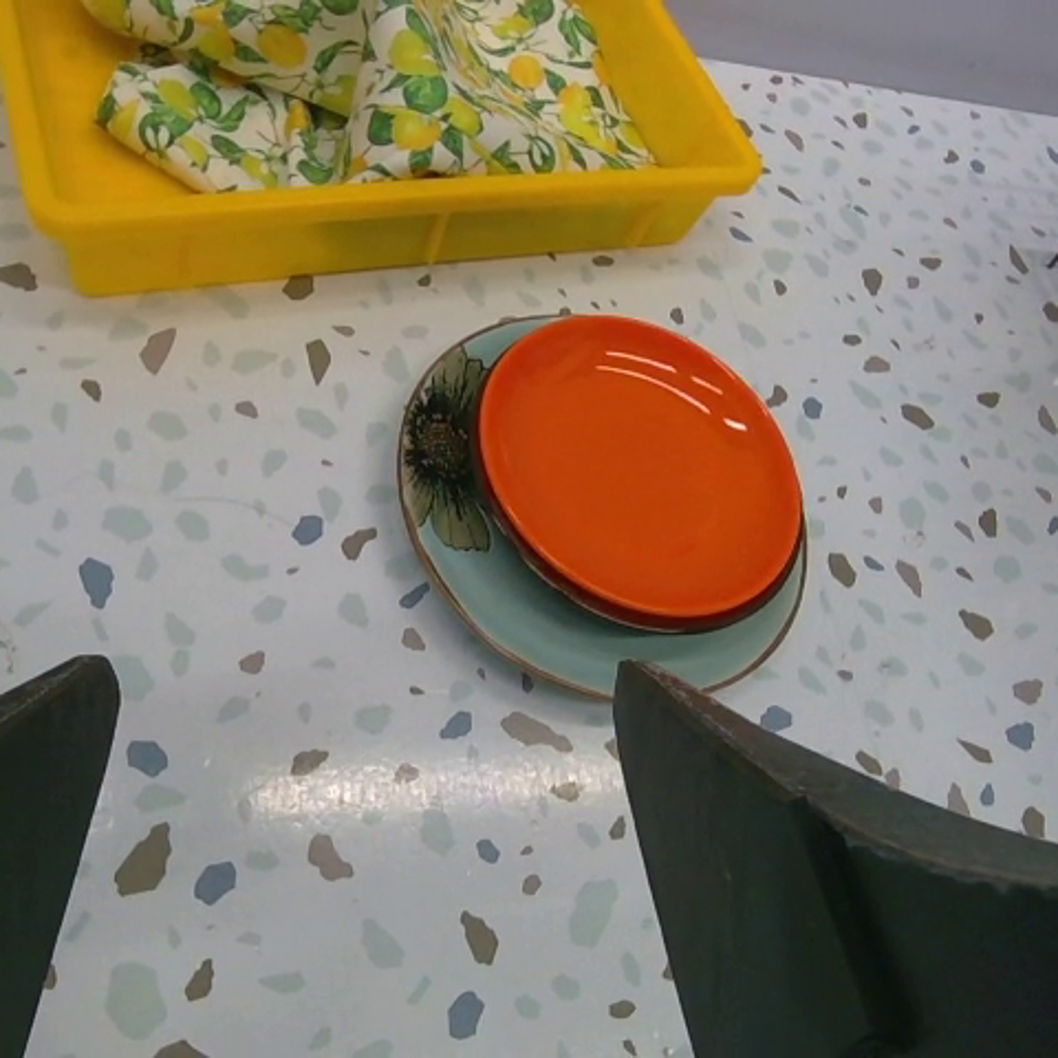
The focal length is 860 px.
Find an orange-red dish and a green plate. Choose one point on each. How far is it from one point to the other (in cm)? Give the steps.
Orange-red dish: pixel (640, 463), depth ≈ 38.9 cm
Green plate: pixel (532, 622), depth ≈ 35.4 cm
Gap across the image ≈ 8.7 cm
Depth gap = 38.9 - 35.4 = 3.5 cm
Total distance = √(gap across the image² + depth gap²) = √(8.7² + 3.5²) = 9.4 cm
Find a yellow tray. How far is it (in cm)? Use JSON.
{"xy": [135, 232], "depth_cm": 35.2}
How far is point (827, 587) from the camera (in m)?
0.42
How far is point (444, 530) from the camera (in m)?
0.37
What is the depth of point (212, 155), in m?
0.42
